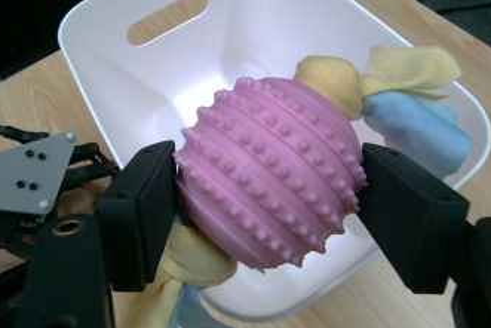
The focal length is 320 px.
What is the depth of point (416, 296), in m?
0.27
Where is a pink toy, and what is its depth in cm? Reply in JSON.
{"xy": [269, 158], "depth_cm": 7.9}
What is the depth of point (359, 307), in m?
0.27
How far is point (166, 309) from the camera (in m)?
0.09
